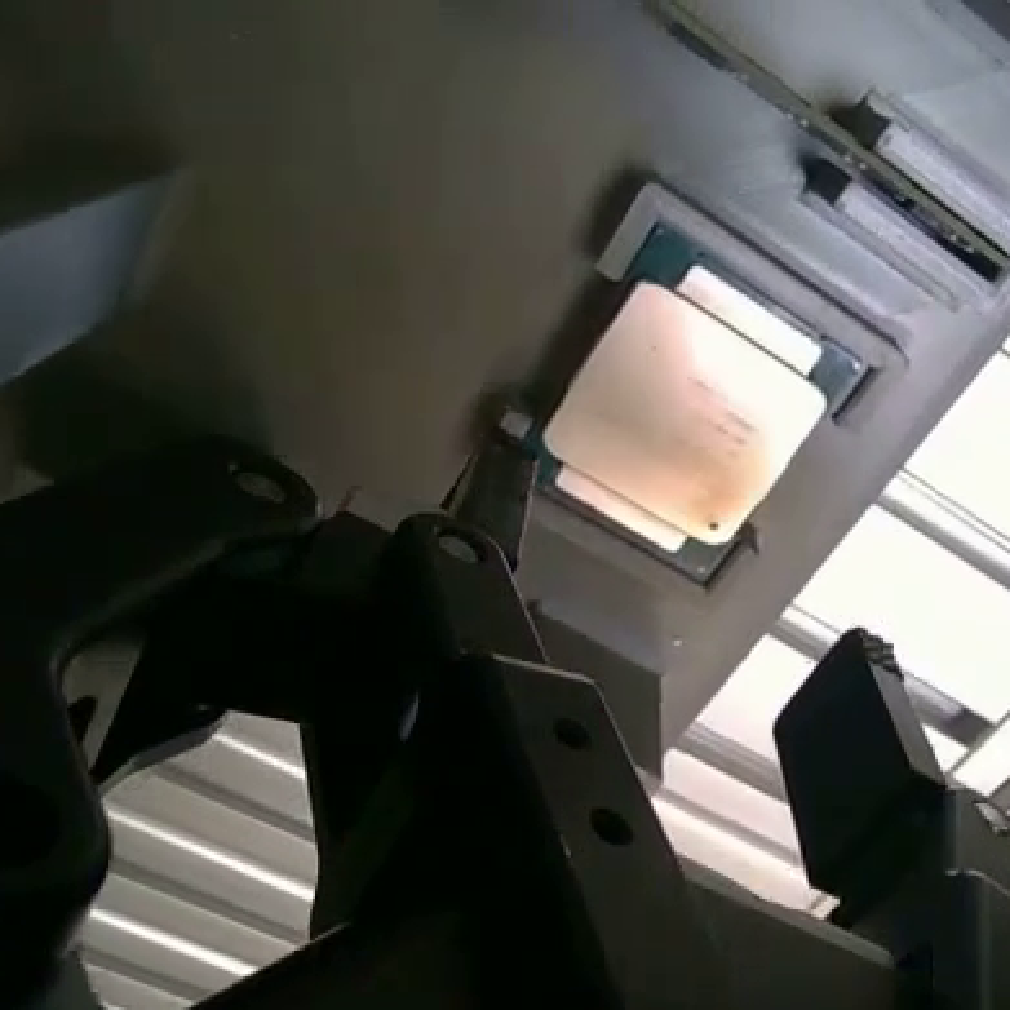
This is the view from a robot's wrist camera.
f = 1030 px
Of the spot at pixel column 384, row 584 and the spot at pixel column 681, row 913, the spot at pixel column 384, row 584 is lower.
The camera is 0.196 metres above the table.
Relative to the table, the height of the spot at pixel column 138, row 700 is 0.119 metres.
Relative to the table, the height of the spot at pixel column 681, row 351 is 0.018 metres.
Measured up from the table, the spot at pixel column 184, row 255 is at 0.000 metres.
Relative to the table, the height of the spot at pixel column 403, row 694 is 0.114 metres.
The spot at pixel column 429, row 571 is 0.102 metres above the table.
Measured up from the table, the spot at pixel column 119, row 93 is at 0.000 metres.
